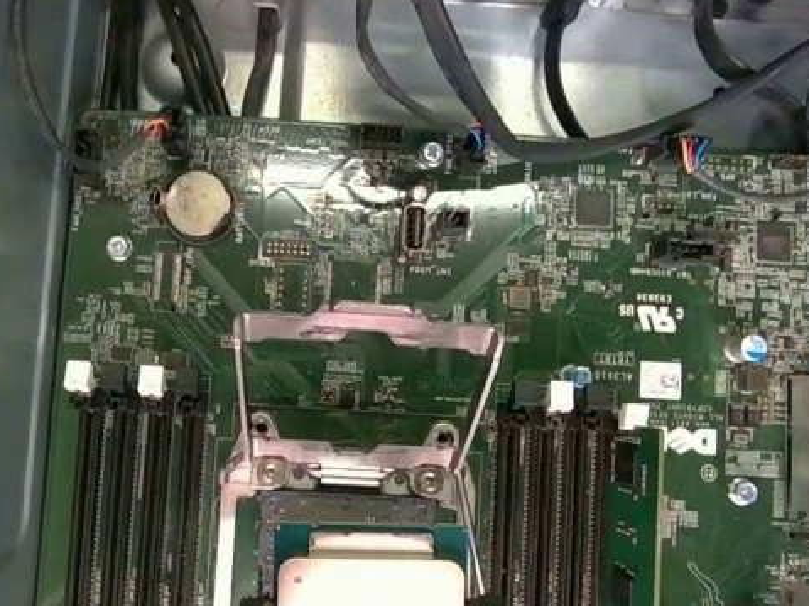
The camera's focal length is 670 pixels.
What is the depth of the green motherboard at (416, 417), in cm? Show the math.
Real size ≈ 22.5 cm
Edges: (54, 400), (789, 436)
Apparent size = √((789 − 54)² + (436 − 400)²) = 736 px
Depth = focal length × real size ÷ apparent size = 670 × 22.5 ÷ 736 = 20.5 cm
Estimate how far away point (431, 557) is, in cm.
15.2
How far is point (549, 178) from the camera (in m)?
0.210
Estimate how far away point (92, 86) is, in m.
0.217
